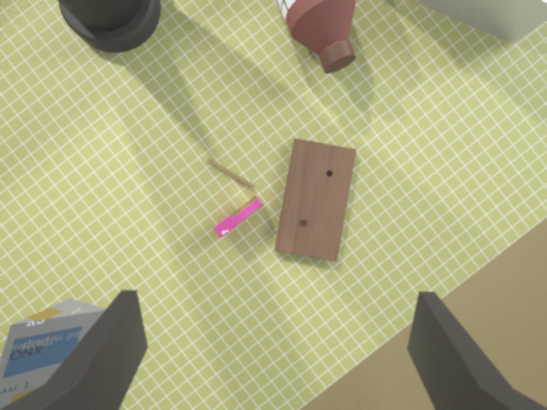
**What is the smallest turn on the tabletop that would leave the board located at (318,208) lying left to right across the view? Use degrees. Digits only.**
80

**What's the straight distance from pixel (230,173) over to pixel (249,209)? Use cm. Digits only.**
4.4

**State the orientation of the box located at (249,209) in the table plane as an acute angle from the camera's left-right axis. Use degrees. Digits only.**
38

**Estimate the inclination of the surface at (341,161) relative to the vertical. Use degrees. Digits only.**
90

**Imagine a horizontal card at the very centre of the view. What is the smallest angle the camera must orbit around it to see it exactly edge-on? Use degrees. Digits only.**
89

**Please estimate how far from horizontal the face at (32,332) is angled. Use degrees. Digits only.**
61

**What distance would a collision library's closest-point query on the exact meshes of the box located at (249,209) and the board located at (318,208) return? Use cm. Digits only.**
1.8

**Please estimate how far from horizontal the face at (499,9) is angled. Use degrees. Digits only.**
90

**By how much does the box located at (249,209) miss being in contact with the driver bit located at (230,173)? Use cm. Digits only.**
0.8

